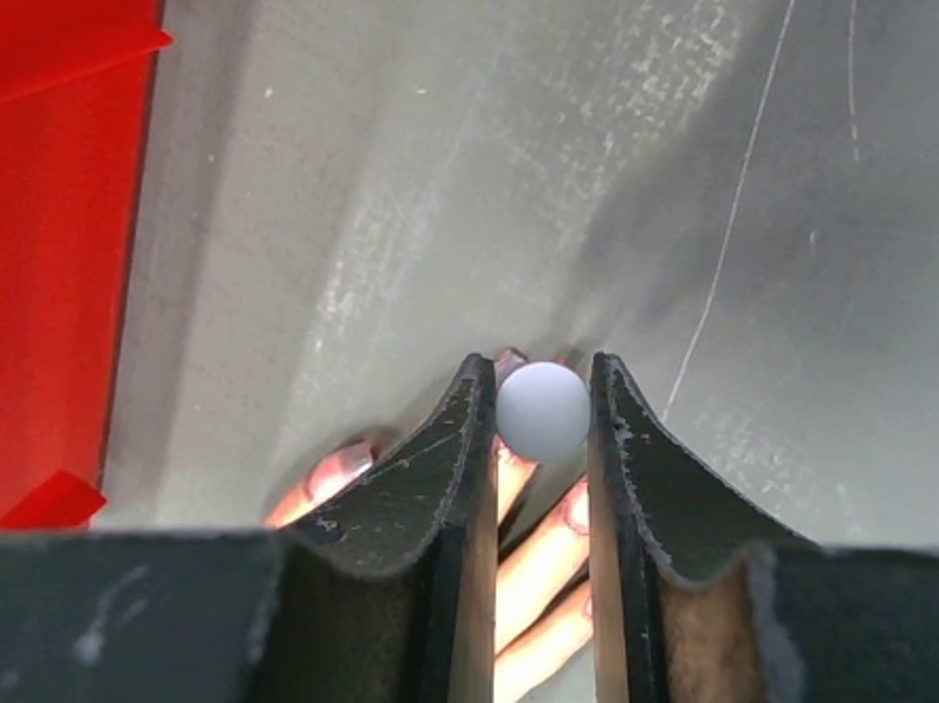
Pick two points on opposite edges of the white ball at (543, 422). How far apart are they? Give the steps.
True span ≈ 1.5 cm
Edges: (543, 363), (543, 460)
Span in pixels = 460 - 363 = 97 px
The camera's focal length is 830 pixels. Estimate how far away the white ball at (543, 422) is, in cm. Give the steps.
Depth = focal length × true span / span in pixels = 830 × 1.5 / 97 = 12.8 cm
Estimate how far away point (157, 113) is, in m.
0.197
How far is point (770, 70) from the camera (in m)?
0.140
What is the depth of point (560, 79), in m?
0.155
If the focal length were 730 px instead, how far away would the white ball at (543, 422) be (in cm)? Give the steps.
Depth = focal length × true span / span in pixels = 730 × 1.5 / 97 = 11.3 cm
